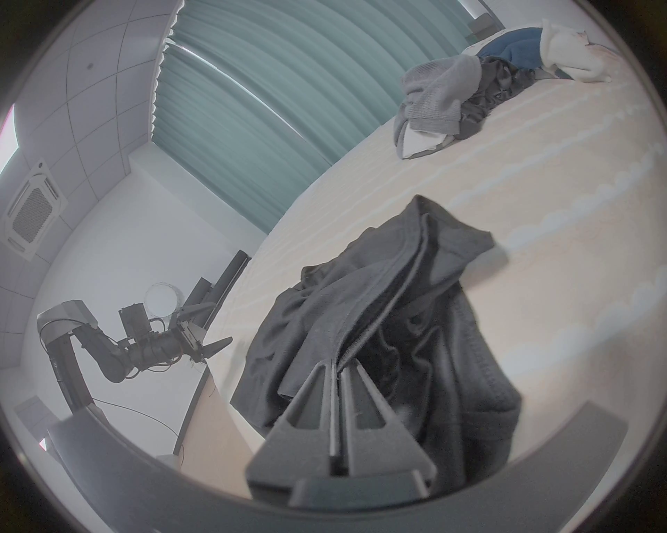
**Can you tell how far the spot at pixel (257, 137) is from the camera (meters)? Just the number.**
1.501

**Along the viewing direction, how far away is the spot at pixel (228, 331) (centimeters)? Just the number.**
52.6

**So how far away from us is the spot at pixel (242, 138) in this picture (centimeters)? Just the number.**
153.9

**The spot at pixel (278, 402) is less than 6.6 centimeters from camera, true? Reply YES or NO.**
NO.

